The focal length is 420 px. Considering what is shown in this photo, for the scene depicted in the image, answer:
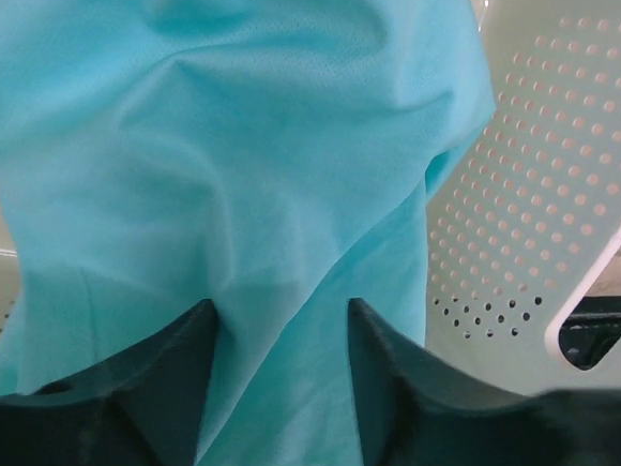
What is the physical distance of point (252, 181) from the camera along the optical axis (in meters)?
0.157

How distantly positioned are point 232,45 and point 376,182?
0.077 meters

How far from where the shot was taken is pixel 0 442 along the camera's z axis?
0.043m

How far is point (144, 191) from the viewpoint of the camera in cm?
14.8

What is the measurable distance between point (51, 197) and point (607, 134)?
228 mm

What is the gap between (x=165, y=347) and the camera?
3.74 inches

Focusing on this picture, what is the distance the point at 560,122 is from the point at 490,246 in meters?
0.073

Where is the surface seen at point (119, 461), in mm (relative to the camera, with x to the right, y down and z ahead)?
(-30, 36, 64)

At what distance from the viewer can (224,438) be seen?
0.543 ft

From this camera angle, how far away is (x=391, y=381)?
78mm

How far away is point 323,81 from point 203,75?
0.128 feet

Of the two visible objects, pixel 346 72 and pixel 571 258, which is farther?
pixel 571 258

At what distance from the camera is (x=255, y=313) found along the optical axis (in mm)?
160

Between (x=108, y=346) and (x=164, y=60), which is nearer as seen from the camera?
(x=164, y=60)

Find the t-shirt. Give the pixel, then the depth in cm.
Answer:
(226,136), 14.9 cm

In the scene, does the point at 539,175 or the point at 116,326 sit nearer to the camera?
the point at 116,326

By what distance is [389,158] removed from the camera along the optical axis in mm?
167

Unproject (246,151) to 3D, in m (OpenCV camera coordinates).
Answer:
(-0.024, -0.030, 0.154)
